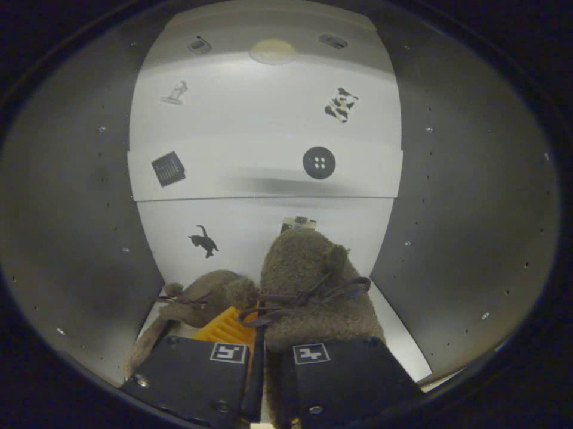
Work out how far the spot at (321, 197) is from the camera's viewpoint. 0.222 meters
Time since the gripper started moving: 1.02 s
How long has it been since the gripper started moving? 1.02 seconds
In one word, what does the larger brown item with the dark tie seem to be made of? Fabric
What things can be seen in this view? Fuzzy brown items with ties, a yellow-orange object, black gripper jaws, white panels with pictures, grey walls
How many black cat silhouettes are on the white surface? There is one black cat silhouette.
